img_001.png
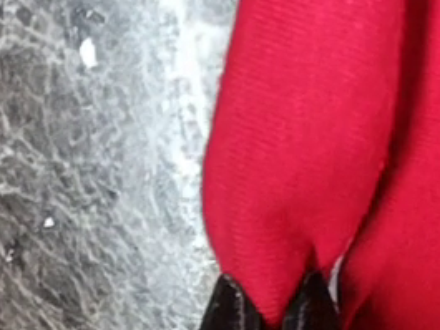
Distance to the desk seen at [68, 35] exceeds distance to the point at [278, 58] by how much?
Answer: Estimated 0.03 m.
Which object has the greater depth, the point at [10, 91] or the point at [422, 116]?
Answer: the point at [10, 91]
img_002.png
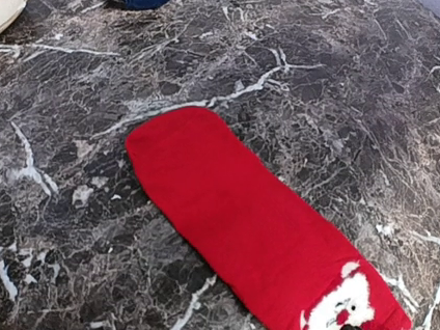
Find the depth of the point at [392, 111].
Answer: Looks like 0.33 m.
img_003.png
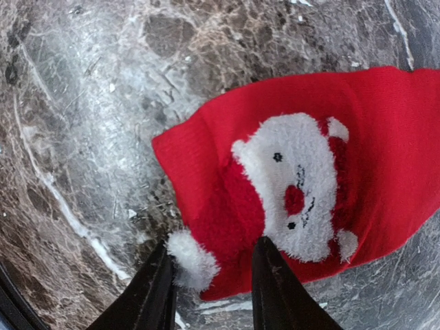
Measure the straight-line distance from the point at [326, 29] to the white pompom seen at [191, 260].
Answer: About 0.10 m apart.
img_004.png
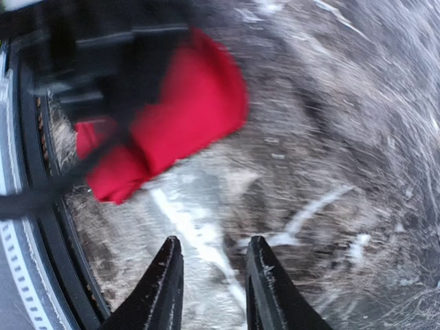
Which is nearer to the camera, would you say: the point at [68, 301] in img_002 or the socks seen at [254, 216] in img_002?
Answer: The point at [68, 301] in img_002.
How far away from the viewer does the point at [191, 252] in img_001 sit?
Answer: Roughly 0.10 m from the viewpoint.
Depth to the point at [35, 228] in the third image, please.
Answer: Depth: 0.09 m.
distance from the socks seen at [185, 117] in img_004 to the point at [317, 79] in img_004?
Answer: ~0.08 m
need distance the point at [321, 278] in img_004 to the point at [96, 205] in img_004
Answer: Estimated: 0.15 m.
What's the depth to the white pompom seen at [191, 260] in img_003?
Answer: It's about 0.08 m away.
